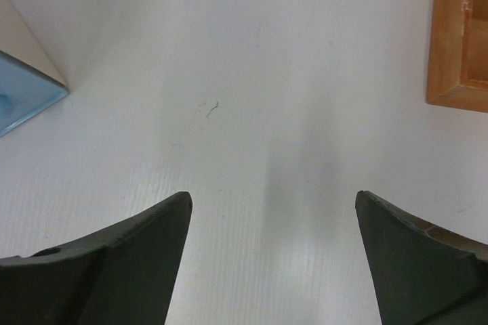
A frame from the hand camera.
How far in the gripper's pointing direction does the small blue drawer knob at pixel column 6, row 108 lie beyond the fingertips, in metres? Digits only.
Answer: 0.093
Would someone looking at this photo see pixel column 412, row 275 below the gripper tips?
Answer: yes
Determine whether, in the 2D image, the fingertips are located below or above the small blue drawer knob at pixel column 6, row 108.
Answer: below
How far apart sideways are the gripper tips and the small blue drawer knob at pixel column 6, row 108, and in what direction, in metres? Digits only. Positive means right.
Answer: -0.206
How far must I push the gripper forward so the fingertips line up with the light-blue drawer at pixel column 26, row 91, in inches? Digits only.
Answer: 4.1
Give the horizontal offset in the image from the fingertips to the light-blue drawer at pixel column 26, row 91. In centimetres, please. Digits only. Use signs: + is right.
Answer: -19.2
